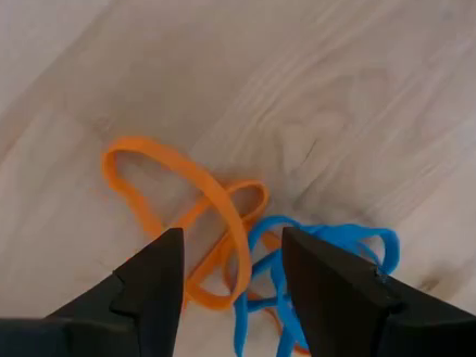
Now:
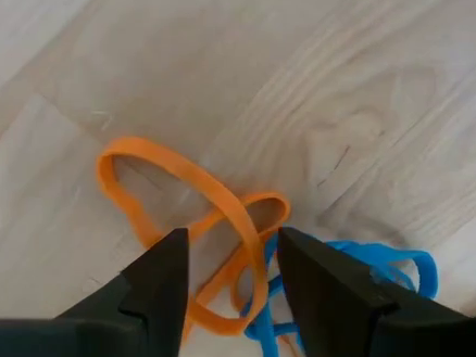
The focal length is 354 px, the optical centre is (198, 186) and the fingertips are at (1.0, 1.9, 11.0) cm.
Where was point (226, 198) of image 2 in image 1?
[214, 188]
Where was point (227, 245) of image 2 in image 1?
[216, 230]
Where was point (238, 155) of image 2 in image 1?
[222, 149]
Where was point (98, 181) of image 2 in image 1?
[103, 175]
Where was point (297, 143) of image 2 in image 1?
[271, 138]
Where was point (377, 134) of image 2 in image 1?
[340, 127]
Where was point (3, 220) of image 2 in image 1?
[19, 213]
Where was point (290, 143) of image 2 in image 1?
[266, 138]
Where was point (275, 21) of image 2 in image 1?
[251, 34]
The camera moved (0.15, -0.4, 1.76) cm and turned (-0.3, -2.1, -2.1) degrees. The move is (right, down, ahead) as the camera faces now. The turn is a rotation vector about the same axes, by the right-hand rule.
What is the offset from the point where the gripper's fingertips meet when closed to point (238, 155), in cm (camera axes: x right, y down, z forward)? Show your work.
Same point in image 1: (222, 149)
Lens distortion: small
Corrected for the turn = (222, 149) rotated by (0.3, 2.1, 2.1) degrees = (236, 148)
Disparity in y = 148 − 155 = -7 px, too small to triangulate
Estimated depth ≈ 11.2 cm
Right of the camera = (x − centre x) × depth / focal length = (238 − 198) × 11.2 / 354 = 1.3 cm
Down from the camera = (y − centre y) × depth / focal length = (155 − 186) × 11.2 / 354 = -1.0 cm
From the fingertips = (right, down, depth) − fingertips = (1.3, -1.0, 11.2) − (1.0, 1.9, 11.0) = (0.3, -2.9, 0.2) cm
Between the fingers? no
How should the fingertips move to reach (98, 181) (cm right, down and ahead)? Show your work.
Same point in image 1: (103, 175)
Lens distortion: small
Corrected for the turn = (103, 175) rotated by (0.3, 2.1, 2.1) degrees = (117, 170)
Disparity in x = 117 − 98 = 19 px
Pixels from centre = 117 − 198 = -81 px
Depth = (focal length × move right − pixels from centre × move ahead) / disparity = (354 × 0.15 − (-81) × 1.76) / 19 = (53.1 − (-142.56)) / 19 = 195.66 / 19 = 10.3 cm
Right of the camera = (x − centre x) × depth / focal length = (98 − 198) × 10.3 / 354 = -2.9 cm
Down from the camera = (y − centre y) × depth / focal length = (181 − 186) × 10.3 / 354 = -0.1 cm
From the fingertips = (right, down, depth) − fingertips = (-2.9, -0.1, 10.3) − (1.0, 1.9, 11.0) = (-3.9, -2.0, -0.7) cm
Between the fingers? no
